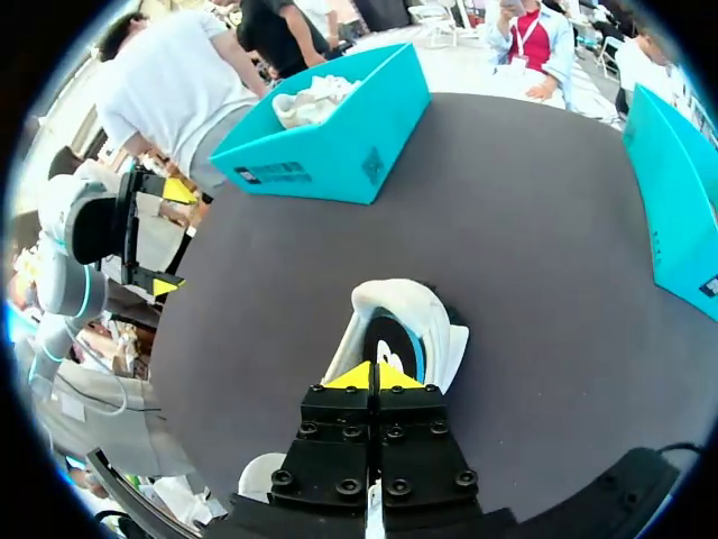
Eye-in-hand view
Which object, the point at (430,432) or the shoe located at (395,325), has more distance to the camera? It would be the shoe located at (395,325).
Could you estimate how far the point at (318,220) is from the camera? Somewhere near 34.8 cm.
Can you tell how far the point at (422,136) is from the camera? The camera is 33.9 cm from the point at (422,136).
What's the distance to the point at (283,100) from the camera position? Depth: 38.9 cm.
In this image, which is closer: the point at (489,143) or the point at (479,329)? The point at (479,329) is closest.
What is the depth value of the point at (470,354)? The camera is 20.7 cm from the point at (470,354).
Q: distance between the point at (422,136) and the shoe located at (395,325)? My estimate is 33.5 cm.
